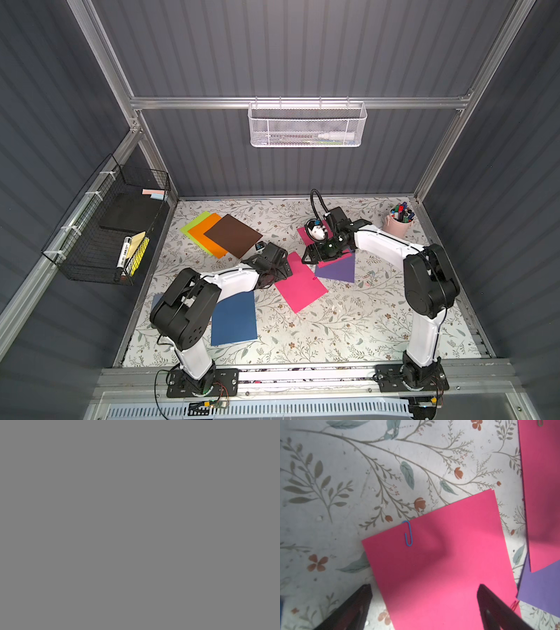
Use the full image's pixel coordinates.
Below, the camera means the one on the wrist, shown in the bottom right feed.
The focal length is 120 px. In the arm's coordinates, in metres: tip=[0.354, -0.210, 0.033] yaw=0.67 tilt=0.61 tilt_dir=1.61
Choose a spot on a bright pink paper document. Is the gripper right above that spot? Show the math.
Bright pink paper document: at (446, 563)
Spot straight below the gripper: (415, 580)
Error right in the image ≈ 0.033 m
Error up in the image ≈ 0.011 m
Image right, in the arm's axes = (cos(yaw), sin(yaw)) = (cos(0.67), sin(0.67)) = (0.784, 0.621)
Image up, in the arm's axes = (-sin(yaw), cos(yaw)) = (-0.621, 0.784)
Move = error right × image right + error up × image up = 0.033 × (0.784, 0.621) + 0.011 × (-0.621, 0.784) = (0.019, 0.029) m
New position = tip + move = (0.354, -0.210) + (0.019, 0.029) = (0.373, -0.181) m
Length of the move = √(0.019² + 0.029²) = 0.035 m
Lined up (within 0.02 m)? 0.035 ≥ 0.02, so no
